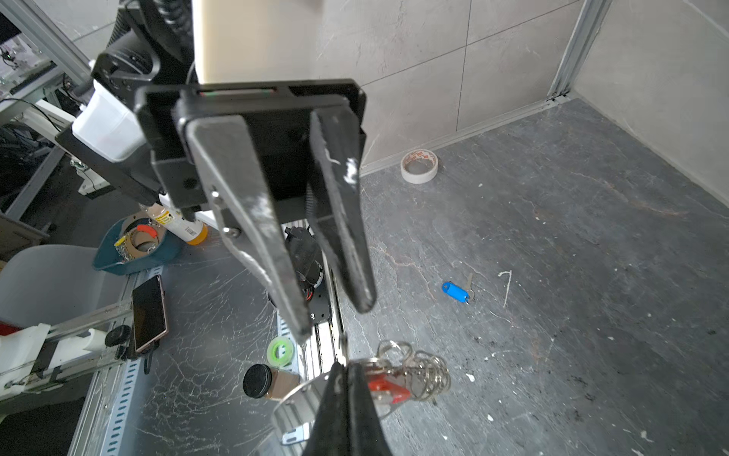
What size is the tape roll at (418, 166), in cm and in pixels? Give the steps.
Physical size: about 9.4 cm
Edge pixels: (400, 166), (438, 166)
Size in pixels = 438 - 400 = 38 px
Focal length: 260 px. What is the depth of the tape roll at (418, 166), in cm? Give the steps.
Depth = focal length * physical size / size in pixels = 260 * 9.4 / 38 = 64.3 cm
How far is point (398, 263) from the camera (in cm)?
54.3
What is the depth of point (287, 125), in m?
0.112
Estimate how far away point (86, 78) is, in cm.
47.0
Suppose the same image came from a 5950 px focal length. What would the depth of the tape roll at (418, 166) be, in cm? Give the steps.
Depth = focal length * physical size / size in pixels = 5950 * 9.4 / 38 = 1471.8 cm
